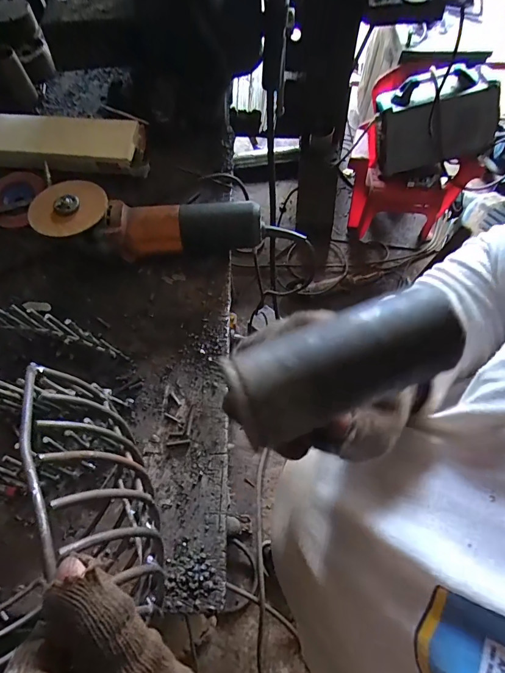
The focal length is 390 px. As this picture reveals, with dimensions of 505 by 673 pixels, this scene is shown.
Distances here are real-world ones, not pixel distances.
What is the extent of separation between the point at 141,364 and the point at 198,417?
0.338ft

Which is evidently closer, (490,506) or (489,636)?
(489,636)

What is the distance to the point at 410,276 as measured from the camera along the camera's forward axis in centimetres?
155.7

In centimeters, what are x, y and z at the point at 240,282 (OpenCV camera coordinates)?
(-4.6, -20.8, 149.1)

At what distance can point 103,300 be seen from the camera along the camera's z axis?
518 millimetres

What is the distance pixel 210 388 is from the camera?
0.455 m

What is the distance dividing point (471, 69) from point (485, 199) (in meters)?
0.446

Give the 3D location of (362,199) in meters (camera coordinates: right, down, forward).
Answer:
(0.443, -0.554, 1.555)

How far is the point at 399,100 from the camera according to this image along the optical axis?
1.297m

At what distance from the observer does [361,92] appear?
1679mm

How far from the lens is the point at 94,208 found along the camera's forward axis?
0.466 metres

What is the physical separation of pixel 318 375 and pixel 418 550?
0.153 m

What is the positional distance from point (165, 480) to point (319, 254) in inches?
50.69

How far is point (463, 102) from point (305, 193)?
0.570 meters

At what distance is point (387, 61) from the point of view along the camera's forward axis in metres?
1.456

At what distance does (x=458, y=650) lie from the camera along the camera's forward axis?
0.168 m

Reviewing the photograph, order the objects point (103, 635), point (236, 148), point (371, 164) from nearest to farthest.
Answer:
point (103, 635) < point (371, 164) < point (236, 148)

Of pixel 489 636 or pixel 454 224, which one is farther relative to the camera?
pixel 454 224

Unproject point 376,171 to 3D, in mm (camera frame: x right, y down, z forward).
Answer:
(461, -616, 1441)

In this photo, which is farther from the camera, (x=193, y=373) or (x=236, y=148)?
(x=236, y=148)

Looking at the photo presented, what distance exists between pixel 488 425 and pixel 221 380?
0.978ft

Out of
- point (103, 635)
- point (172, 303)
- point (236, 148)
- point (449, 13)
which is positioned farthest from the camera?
point (236, 148)

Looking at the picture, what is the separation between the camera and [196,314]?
1.651 feet
